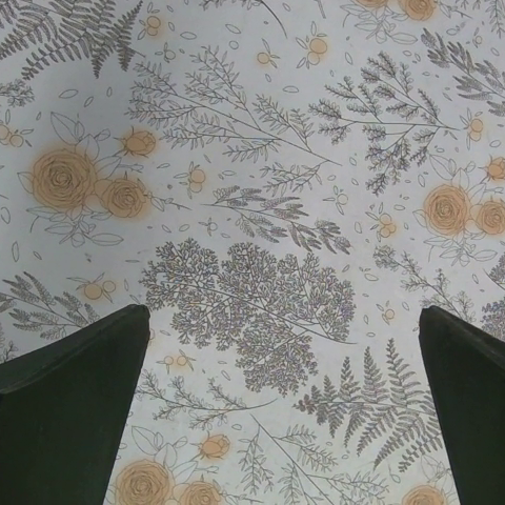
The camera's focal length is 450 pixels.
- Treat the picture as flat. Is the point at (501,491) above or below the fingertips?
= below
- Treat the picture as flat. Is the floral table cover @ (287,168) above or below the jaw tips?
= above
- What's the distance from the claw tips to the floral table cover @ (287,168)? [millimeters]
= 198
